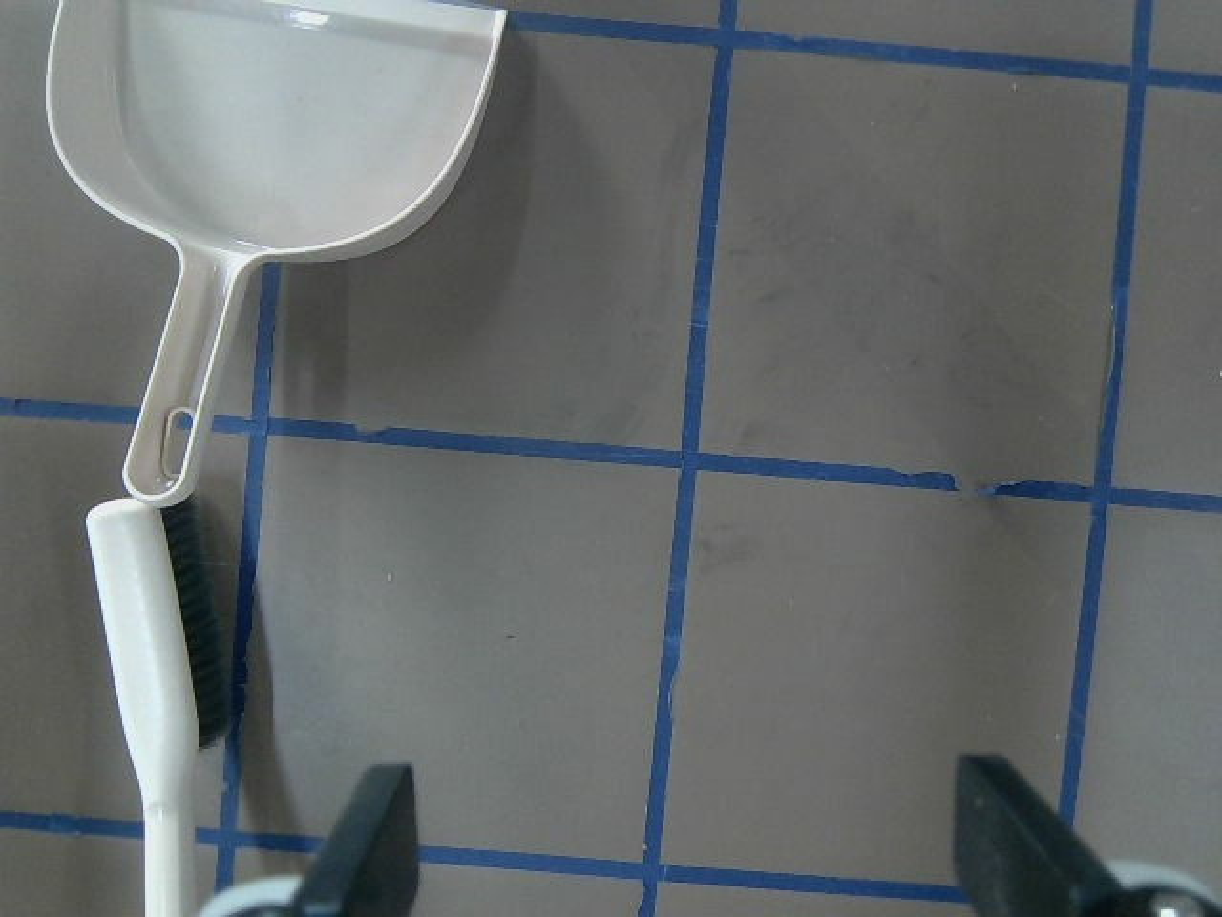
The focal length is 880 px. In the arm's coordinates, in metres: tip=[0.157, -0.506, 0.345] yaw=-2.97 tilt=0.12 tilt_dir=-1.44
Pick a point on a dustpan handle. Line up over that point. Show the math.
Dustpan handle: pixel (163, 463)
Going straight down, the gripper lands at: (636, 577)
Offset right in the image ≈ -0.240 m
Offset up in the image ≈ 0.070 m
Image right, in the arm's axes = (cos(yaw), sin(yaw)) = (cos(-2.97), sin(-2.97)) = (-0.985, -0.171)
Image up, in the arm's axes = (-sin(yaw), cos(yaw)) = (0.171, -0.985)
Move = offset right · image right + offset up · image up = -0.240 · (-0.985, -0.171) + 0.070 · (0.171, -0.985) = (0.248, -0.028) m
Goal = tip + move = (0.157, -0.506) + (0.248, -0.028) = (0.405, -0.534) m
Distance to move = √(0.248² + (-0.028)²) = 0.250 m
Already lined up (within 0.02 m)? 0.250 ≥ 0.02, so no
